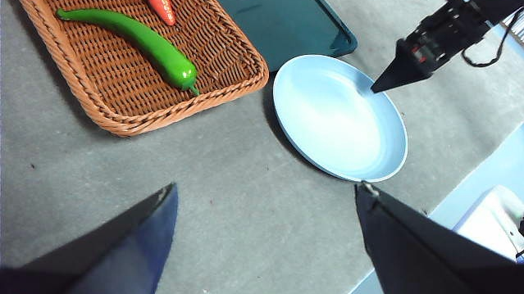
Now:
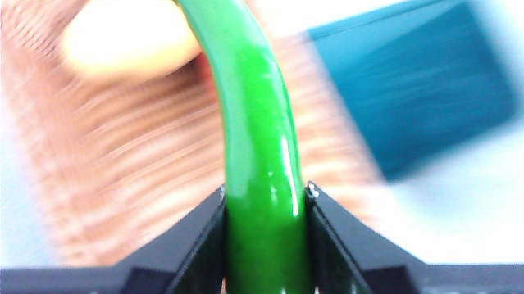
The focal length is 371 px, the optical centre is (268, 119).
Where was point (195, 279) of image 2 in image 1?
on the gripper
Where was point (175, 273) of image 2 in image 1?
on the gripper
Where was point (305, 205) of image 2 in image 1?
moved
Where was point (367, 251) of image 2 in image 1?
on the gripper
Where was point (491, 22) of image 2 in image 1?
[334, 2]
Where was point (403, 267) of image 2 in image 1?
on the gripper
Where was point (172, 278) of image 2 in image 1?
on the gripper
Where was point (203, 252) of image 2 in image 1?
on the gripper
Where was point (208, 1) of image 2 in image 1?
out of view
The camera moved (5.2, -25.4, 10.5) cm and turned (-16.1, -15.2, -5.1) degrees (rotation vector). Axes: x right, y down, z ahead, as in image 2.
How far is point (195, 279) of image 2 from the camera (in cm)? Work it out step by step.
Same point in image 1: it moves with the camera, so can't triangulate
Depth ≈ 9.2 cm
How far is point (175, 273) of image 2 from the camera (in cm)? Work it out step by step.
Same point in image 1: it moves with the camera, so can't triangulate
Depth ≈ 8.2 cm
